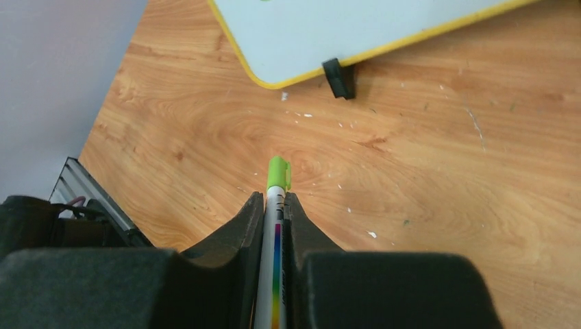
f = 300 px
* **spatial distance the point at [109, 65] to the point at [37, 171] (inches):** 10.4
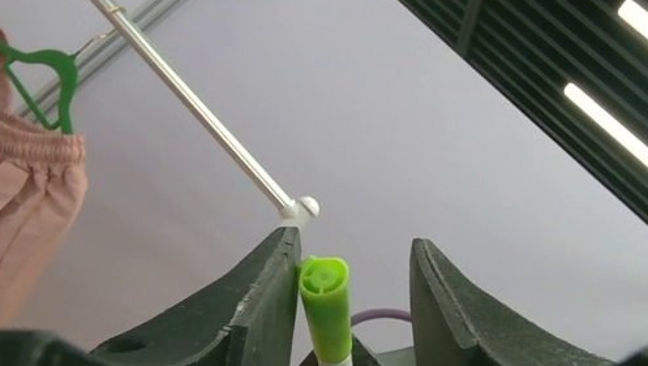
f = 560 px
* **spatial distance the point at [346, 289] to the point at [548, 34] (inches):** 109.1
